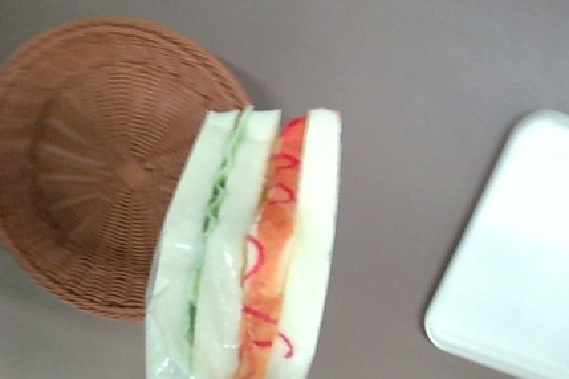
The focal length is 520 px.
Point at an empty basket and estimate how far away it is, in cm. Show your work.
Location: (92, 163)
Edge pixels: (30, 274), (153, 24)
Apparent span = sqrt((153 - 30)**2 + (274 - 24)**2) = 279 px
Real span ~ 27.9 cm
Depth = focal length * real span / apparent span = 520 * 27.9 / 279 = 52.0 cm
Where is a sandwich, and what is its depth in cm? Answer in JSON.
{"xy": [247, 302], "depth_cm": 14.0}
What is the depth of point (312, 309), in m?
0.145
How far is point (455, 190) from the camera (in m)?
0.521
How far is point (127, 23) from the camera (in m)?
0.446
